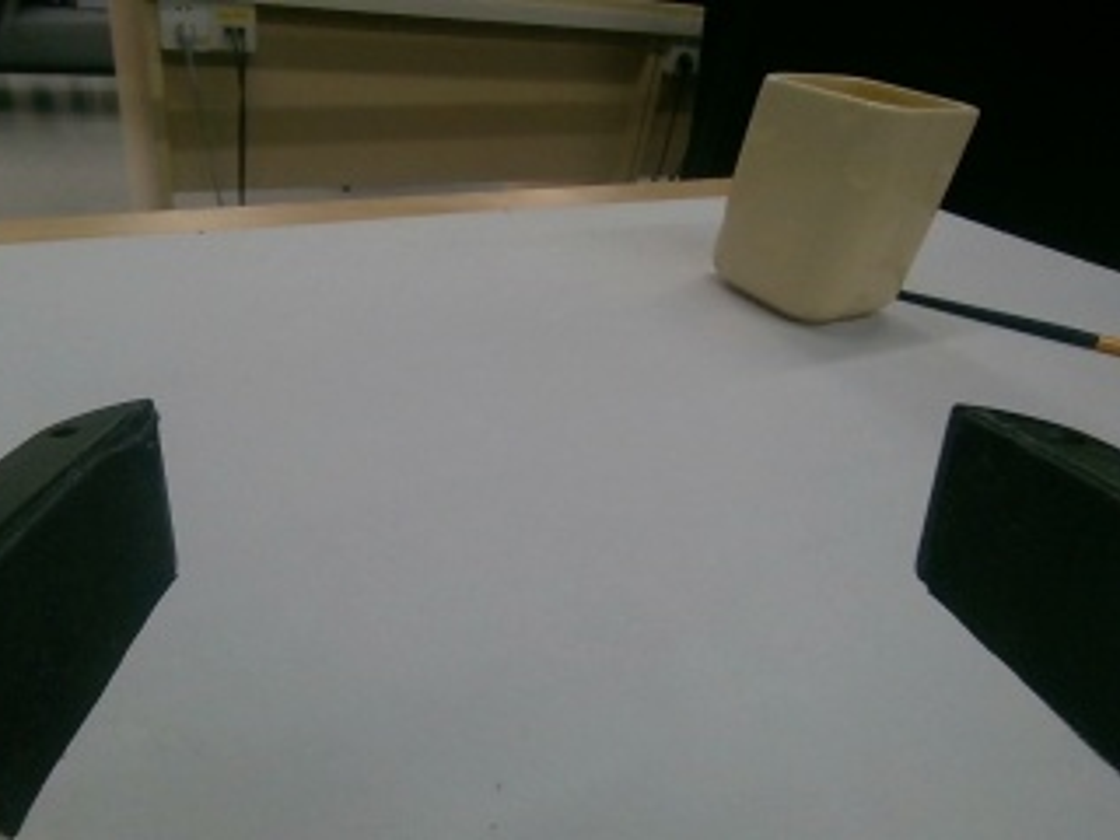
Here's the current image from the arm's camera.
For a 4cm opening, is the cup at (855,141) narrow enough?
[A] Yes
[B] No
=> B
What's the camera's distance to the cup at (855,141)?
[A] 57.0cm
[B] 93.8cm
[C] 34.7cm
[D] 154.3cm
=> C
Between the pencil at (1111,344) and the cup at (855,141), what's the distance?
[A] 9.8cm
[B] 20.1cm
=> B
